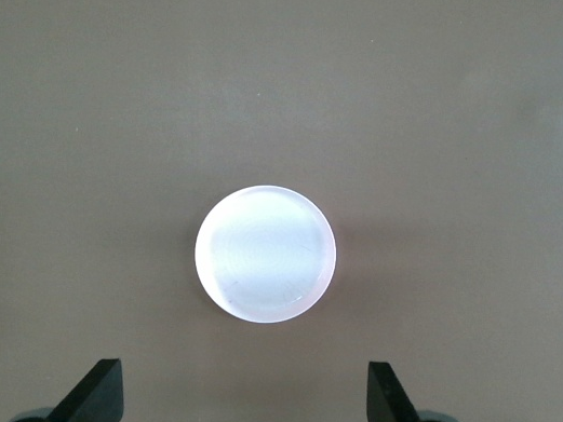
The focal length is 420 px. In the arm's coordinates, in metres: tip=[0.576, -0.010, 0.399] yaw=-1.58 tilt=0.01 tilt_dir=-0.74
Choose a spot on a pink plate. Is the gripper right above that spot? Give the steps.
Pink plate: pixel (266, 254)
Where the gripper would land: (263, 233)
Gap right in the picture ≈ 0.003 m
Gap up in the picture ≈ -0.029 m
Picture right, in the arm's axes = (cos(yaw), sin(yaw)) = (cos(-1.58), sin(-1.58)) = (-0.009, -1.000)
Picture up, in the arm's axes = (-sin(yaw), cos(yaw)) = (1.000, -0.009)
Move = gap right × picture right + gap up × picture up = 0.003 × (-0.009, -1.000) + (-0.029) × (1.000, -0.009) = (-0.029, -0.003) m
Target = tip + move = (0.576, -0.010) + (-0.029, -0.003) = (0.547, -0.013) m
Distance to move = √((-0.029)² + (-0.003)²) = 0.029 m
Lined up (within 0.02 m)? 0.029 ≥ 0.02, so no
